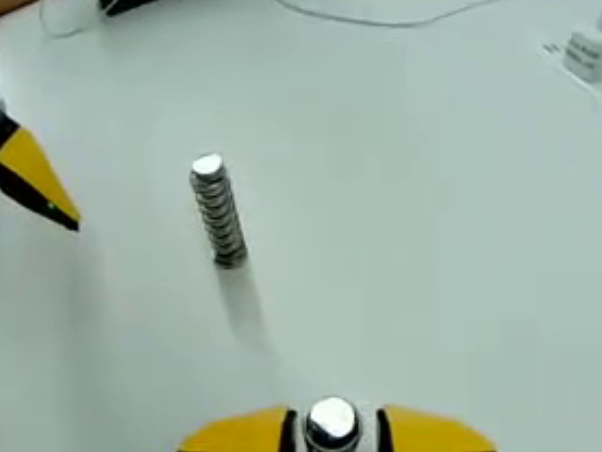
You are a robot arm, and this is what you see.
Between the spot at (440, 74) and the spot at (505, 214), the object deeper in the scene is the spot at (440, 74).
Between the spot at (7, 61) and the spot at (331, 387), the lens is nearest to the spot at (331, 387).
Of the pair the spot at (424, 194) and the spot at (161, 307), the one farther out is the spot at (424, 194).
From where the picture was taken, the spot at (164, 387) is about 17 centimetres away.
